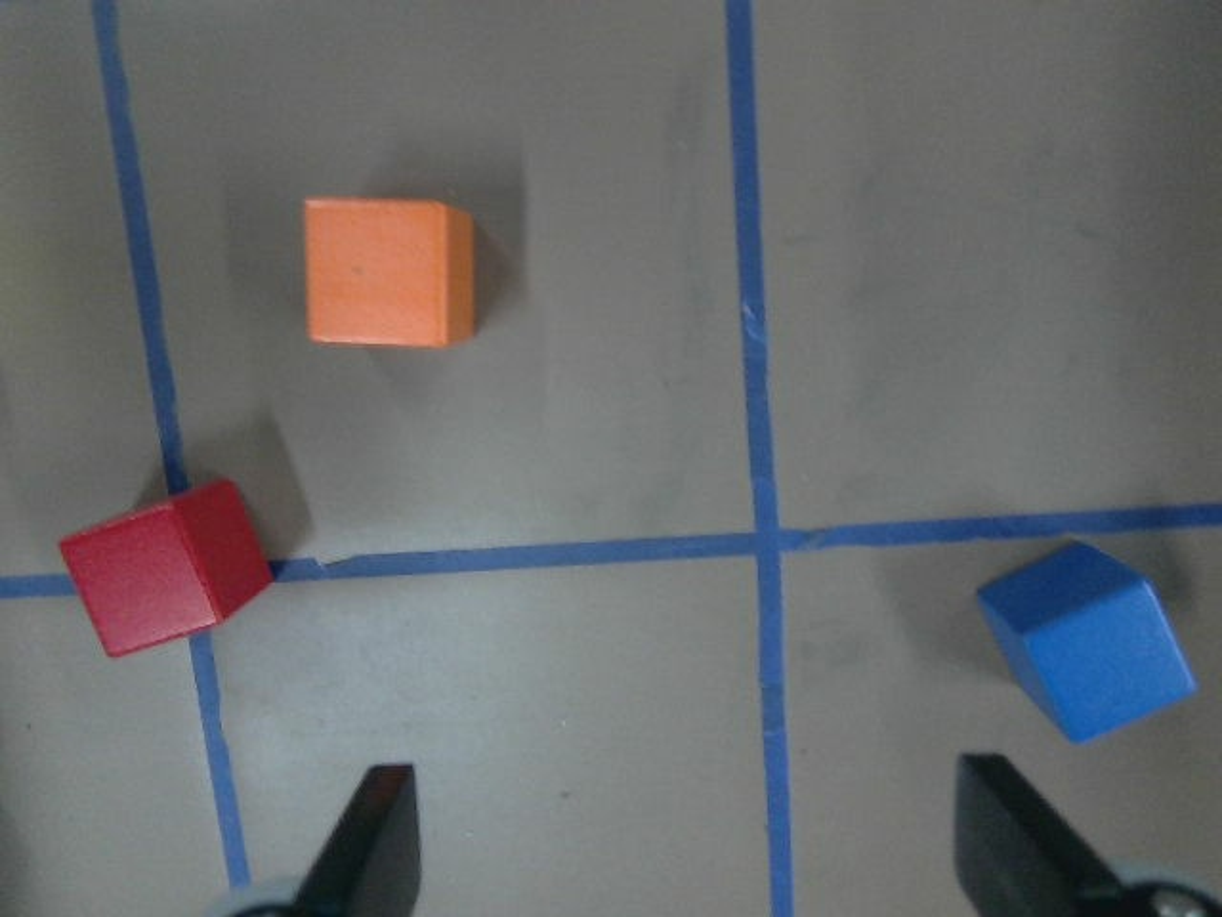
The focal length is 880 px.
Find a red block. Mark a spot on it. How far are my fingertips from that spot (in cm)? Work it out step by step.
Where the fingertips would meet: pixel (682, 784), depth ~ 16.0 cm
Red block: pixel (163, 572), depth ~ 32.7 cm
Ahead = object depth - fingertip depth = 32.7 - 16.0 = 16.7 cm
Right of the fingertips ~ -18.1 cm
Down from the fingertips ~ -1.6 cm
Total distance = sqrt(ahead**2 + right**2 + down**2) = sqrt(16.7**2 + (-18.1)**2 + (-1.6)**2) = 24.7 cm
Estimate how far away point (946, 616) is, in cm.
37.2
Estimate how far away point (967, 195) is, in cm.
34.1
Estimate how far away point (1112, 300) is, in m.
0.35
